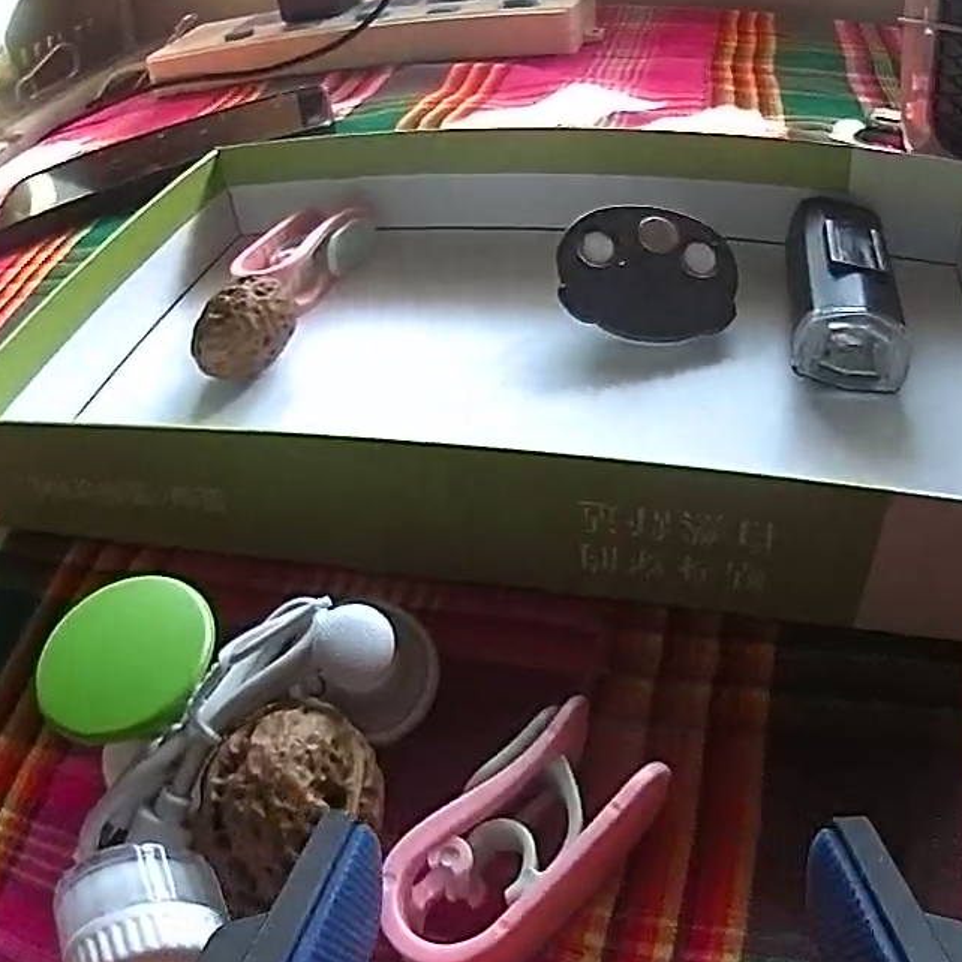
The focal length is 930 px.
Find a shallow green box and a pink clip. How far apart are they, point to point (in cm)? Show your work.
Shallow green box: pixel (830, 514), depth: about 14.3 cm
Pink clip: pixel (456, 926), depth: about 12.9 cm
Gap across the image: about 8.5 cm
Depth gap = 14.3 - 12.9 = 1.4 cm
Straight-line distance = sqrt(gap across the image^2 + depth gap^2) = sqrt(8.5^2 + 1.4^2) = 8.6 cm
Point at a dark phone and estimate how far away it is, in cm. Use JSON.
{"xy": [123, 176], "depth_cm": 32.1}
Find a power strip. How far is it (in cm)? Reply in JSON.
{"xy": [522, 21], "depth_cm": 39.4}
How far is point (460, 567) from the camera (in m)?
0.17
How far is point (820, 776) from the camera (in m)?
0.15
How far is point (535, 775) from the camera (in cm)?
13.6
